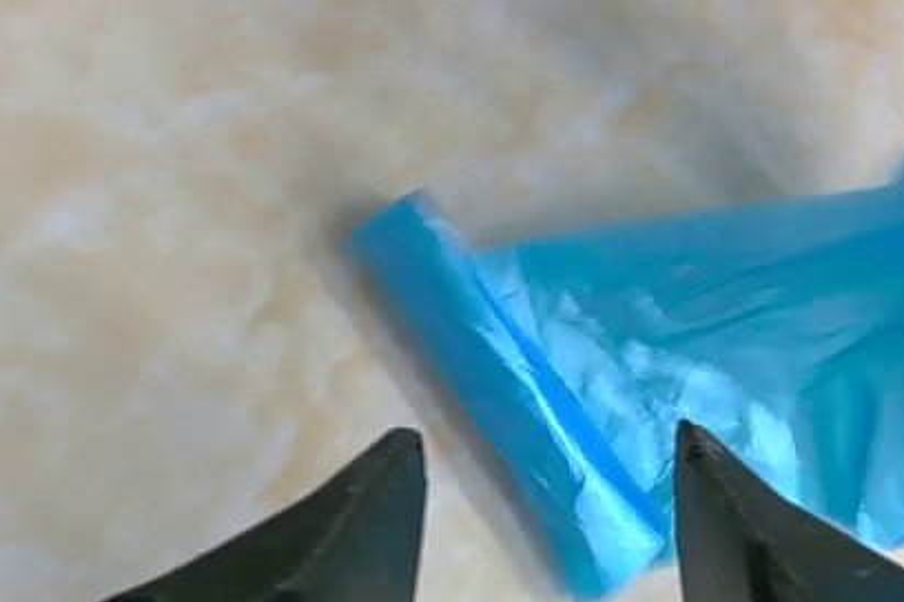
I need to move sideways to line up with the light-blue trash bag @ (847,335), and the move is 3.3 inches to the right.
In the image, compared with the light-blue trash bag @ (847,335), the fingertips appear lower.
